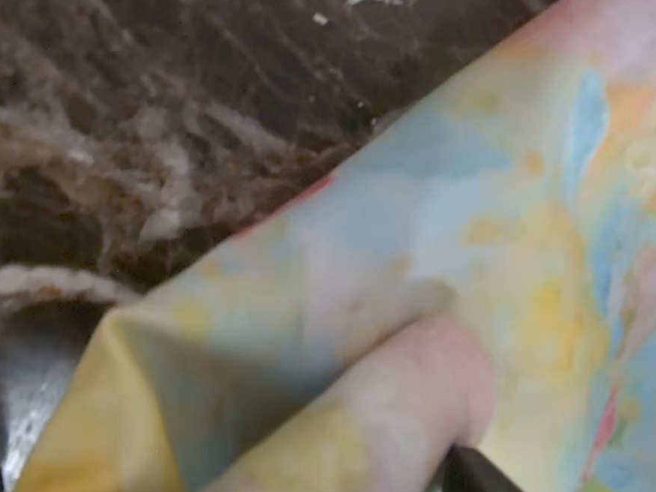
depth from camera for the surface at <108, 44>
Give it in centimeters. Number only.

8.4

does the surface at <503, 155> exceed 5 centimetres in distance from the camera
Write 1 for yes and 0 for no.

1

Could you estimate how far the surface at <161, 159> is from the camera, in centimeters? Number only.

9.6

Estimate the camera's range to the surface at <5, 282>. Give it in centimeters. Number only.

8.6

